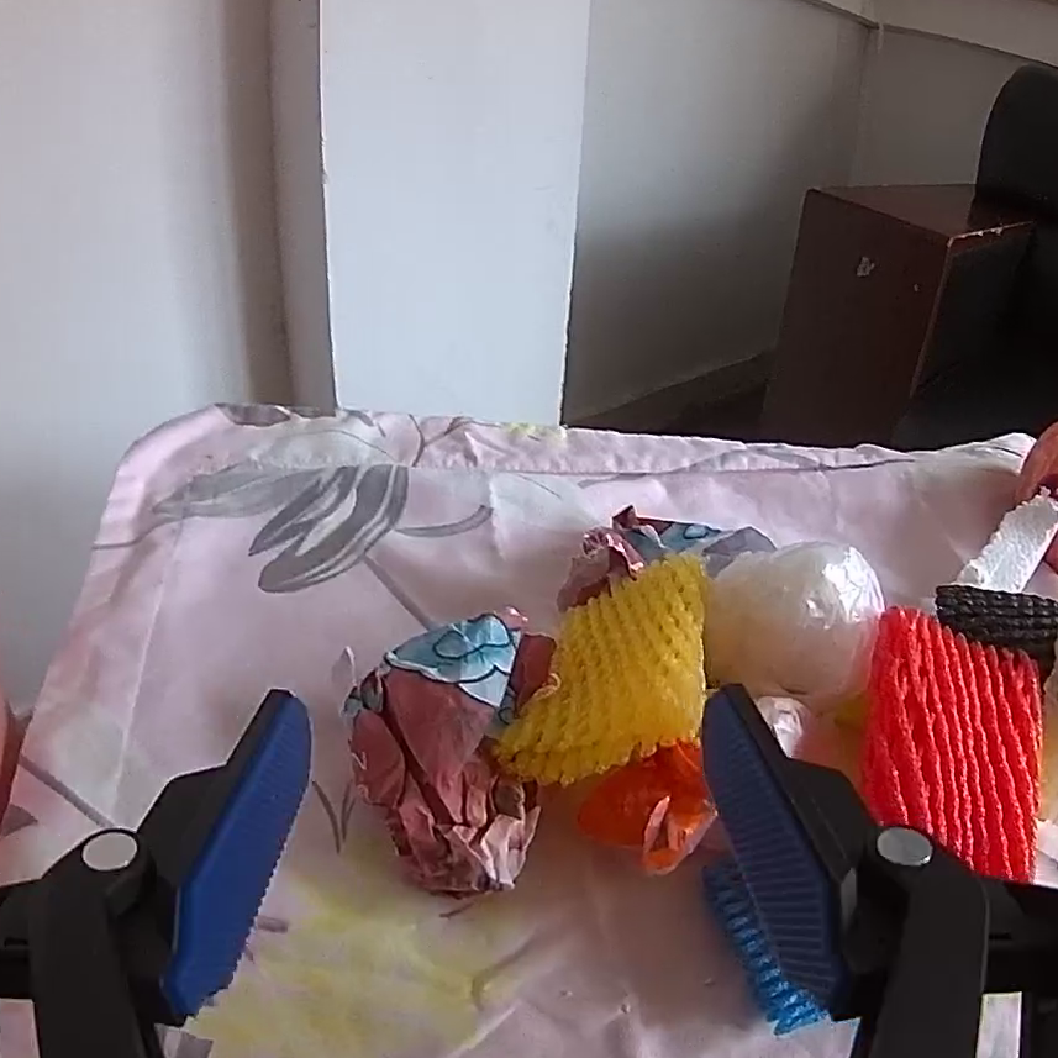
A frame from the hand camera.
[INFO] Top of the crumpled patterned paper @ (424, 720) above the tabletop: 1.7 inches.
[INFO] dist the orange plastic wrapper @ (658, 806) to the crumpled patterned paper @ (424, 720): 2.6 inches.
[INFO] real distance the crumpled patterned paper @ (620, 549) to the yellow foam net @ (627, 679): 2.8 inches.
